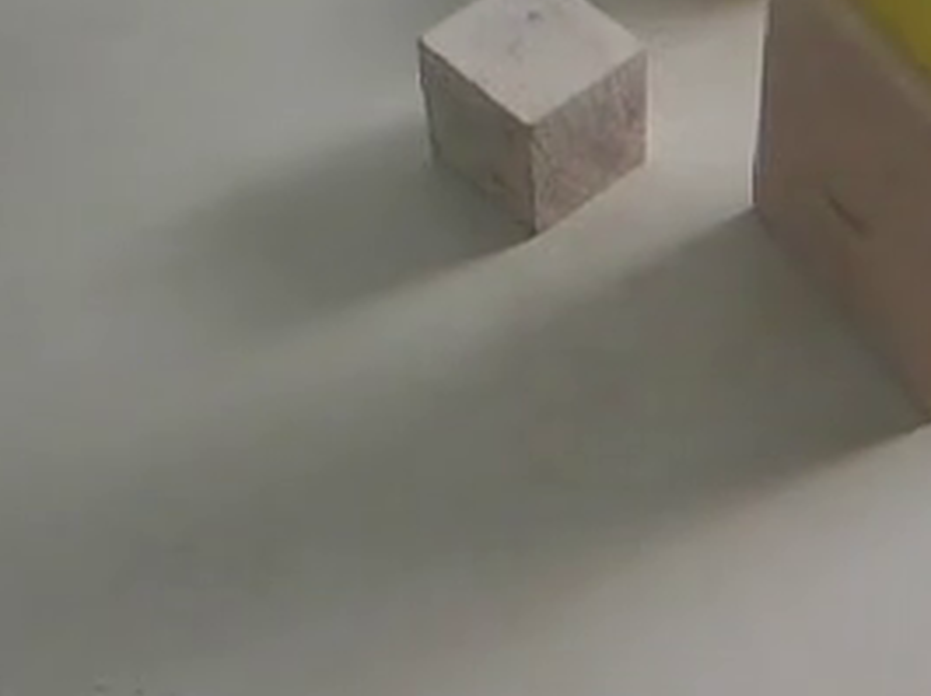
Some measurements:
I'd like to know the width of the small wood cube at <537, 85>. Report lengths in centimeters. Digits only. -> 5.9
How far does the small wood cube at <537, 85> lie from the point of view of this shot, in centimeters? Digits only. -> 40.5
